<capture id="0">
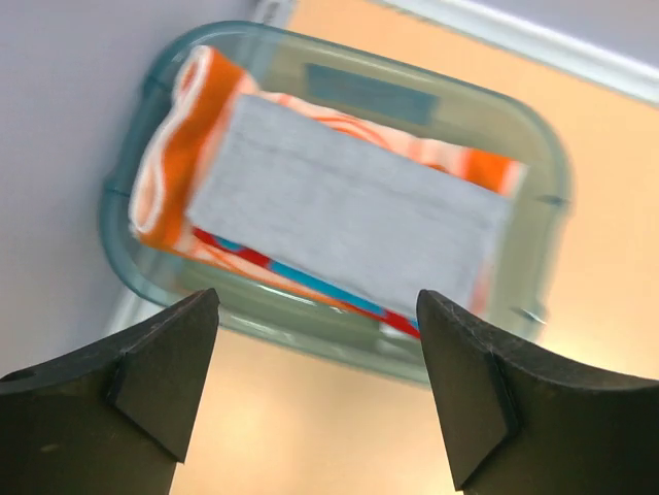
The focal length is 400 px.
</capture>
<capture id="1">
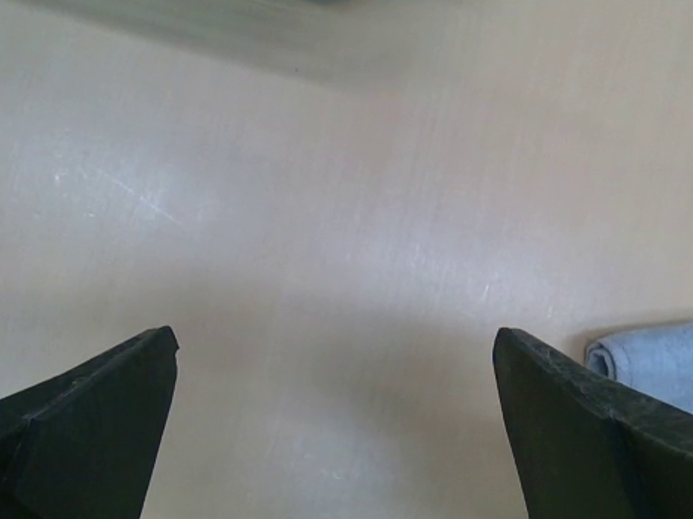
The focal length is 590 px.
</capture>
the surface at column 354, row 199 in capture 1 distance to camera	10.8 inches
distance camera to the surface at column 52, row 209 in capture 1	9.4 inches
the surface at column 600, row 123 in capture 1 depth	12.4 inches
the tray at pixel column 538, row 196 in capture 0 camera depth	14.0 inches
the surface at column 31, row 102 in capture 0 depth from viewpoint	10.1 inches
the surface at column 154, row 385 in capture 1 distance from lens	5.3 inches
